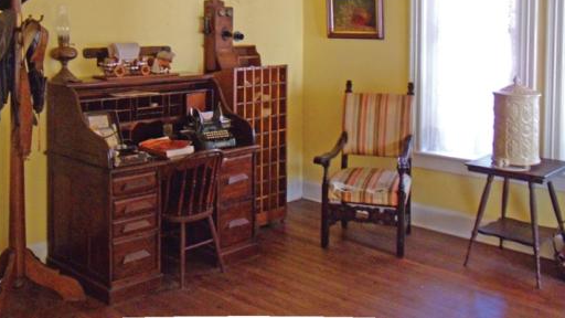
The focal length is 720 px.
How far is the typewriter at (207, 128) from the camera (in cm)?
427.3
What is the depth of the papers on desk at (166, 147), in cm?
403.9
